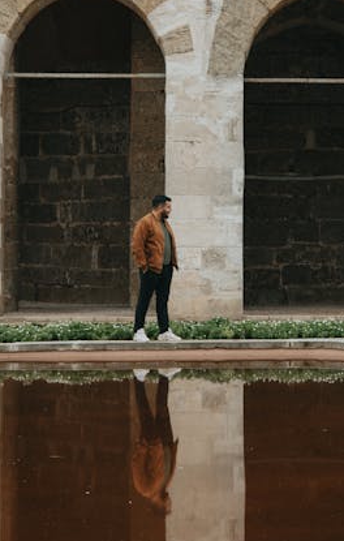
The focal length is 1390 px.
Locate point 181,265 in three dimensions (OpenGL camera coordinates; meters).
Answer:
(0.12, 0.06, -16.95)

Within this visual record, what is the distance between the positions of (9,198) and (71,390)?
8299 mm

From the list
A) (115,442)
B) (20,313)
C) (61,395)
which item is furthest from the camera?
(20,313)

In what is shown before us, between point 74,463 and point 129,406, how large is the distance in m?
2.13

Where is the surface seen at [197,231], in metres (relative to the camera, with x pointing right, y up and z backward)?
(0.31, 0.48, -16.91)

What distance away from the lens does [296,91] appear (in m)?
21.3

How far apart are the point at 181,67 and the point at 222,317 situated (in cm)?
313

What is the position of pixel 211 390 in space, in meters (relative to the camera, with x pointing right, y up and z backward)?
(0.29, -0.87, -10.06)

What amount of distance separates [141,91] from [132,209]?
1728 millimetres

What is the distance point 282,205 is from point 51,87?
3.98 m

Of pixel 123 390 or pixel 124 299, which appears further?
pixel 124 299

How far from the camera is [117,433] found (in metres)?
8.00

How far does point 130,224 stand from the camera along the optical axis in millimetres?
20521

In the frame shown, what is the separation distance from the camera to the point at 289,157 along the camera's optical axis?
21365mm

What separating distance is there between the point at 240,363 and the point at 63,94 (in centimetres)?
996

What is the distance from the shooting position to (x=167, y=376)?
36.5ft

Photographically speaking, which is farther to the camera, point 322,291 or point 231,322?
point 322,291

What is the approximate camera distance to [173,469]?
6.90m

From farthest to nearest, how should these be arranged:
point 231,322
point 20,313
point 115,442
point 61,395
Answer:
point 20,313 > point 231,322 > point 61,395 > point 115,442

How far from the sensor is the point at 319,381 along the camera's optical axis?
1048cm

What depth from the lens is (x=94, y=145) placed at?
68.7ft

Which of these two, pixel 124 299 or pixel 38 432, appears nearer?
pixel 38 432

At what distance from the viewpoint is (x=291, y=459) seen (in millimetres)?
7163
